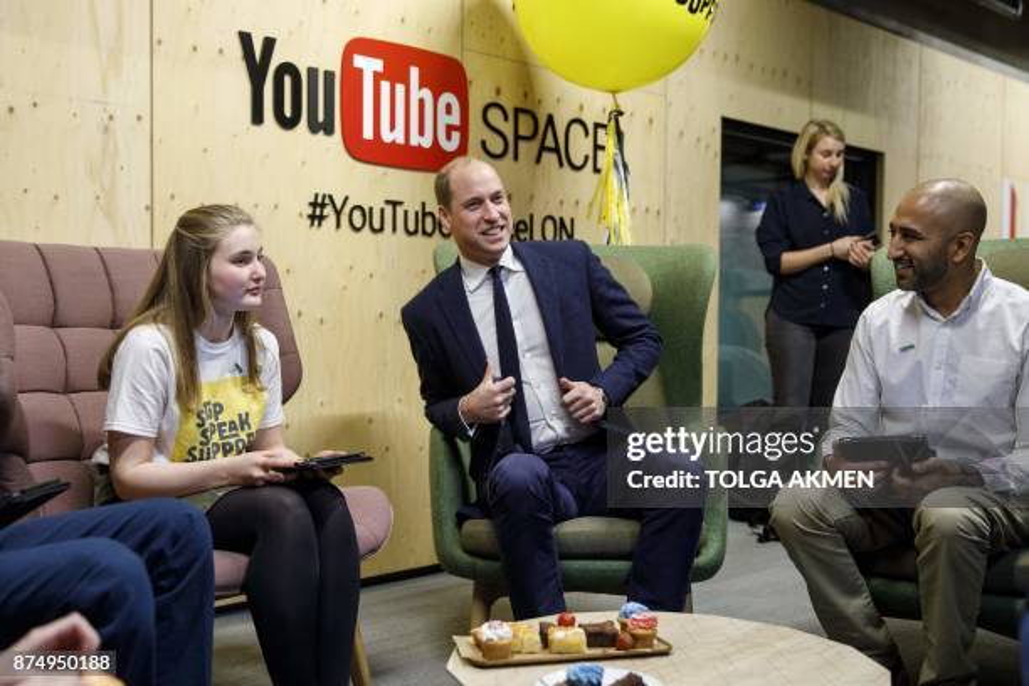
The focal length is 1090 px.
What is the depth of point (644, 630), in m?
1.759
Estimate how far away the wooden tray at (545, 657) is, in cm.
172.9
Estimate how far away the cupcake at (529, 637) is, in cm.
175.8
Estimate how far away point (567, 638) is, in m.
1.743
